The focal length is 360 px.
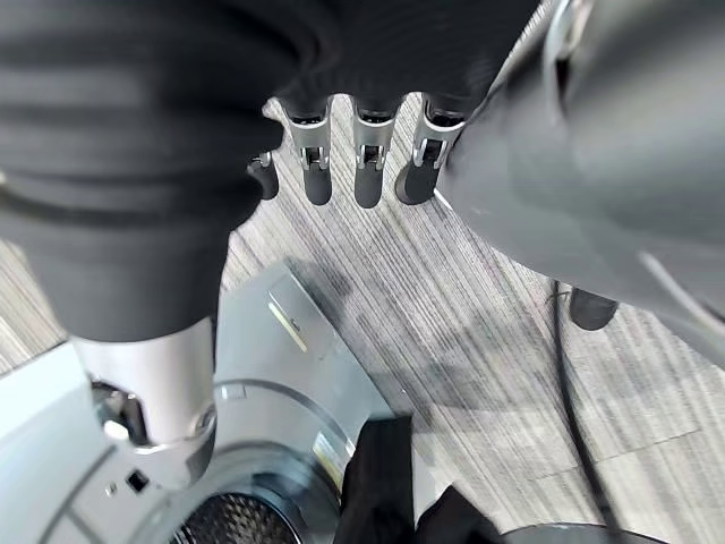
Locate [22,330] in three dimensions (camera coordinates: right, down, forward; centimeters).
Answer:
(-70.0, 9.0, 77.3)

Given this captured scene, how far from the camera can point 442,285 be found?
21.45 inches

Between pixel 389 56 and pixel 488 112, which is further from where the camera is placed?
pixel 488 112

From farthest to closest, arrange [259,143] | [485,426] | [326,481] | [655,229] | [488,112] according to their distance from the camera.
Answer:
1. [485,426]
2. [326,481]
3. [488,112]
4. [655,229]
5. [259,143]

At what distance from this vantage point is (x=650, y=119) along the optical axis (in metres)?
0.076

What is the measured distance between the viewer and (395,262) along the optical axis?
0.548m

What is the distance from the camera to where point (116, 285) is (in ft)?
0.187

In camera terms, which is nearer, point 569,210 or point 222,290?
point 569,210

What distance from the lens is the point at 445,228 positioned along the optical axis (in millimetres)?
516

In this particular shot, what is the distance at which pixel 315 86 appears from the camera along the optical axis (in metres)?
0.080

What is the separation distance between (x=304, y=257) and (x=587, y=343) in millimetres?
447

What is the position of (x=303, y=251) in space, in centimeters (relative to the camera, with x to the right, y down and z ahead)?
(-6.8, -6.1, 57.4)

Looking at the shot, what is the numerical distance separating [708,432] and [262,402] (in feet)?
2.173

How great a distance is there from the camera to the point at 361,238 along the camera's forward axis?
0.547 metres

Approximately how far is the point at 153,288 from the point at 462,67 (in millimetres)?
74

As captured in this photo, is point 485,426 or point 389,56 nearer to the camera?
point 389,56

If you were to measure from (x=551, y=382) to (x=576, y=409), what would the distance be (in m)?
0.063

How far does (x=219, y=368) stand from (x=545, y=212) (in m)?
0.323

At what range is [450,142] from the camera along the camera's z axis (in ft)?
0.434

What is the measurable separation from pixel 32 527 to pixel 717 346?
33.4cm

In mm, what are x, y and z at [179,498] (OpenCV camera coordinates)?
(-129, 163, 278)

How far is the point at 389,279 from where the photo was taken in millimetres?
559

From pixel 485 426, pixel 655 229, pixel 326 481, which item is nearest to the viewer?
pixel 655 229
